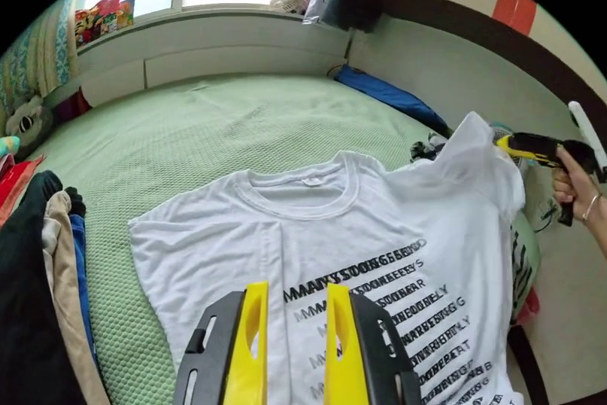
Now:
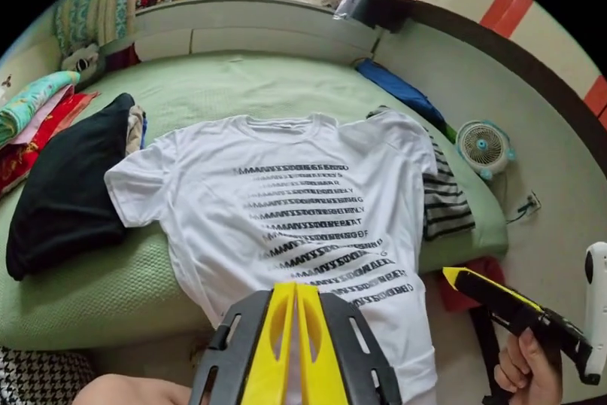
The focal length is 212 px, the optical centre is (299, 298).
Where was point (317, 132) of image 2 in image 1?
[359, 187]
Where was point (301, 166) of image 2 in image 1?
[368, 264]
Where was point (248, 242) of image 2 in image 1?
out of view
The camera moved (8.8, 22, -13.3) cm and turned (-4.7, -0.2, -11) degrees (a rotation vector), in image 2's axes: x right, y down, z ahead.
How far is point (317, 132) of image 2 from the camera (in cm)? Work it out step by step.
Same point in image 1: (359, 187)
Lens distortion: too large to triangulate
Depth ≈ 42.1 cm
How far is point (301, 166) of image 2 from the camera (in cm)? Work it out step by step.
Same point in image 1: (368, 264)
Lens distortion: too large to triangulate
Depth ≈ 38.3 cm
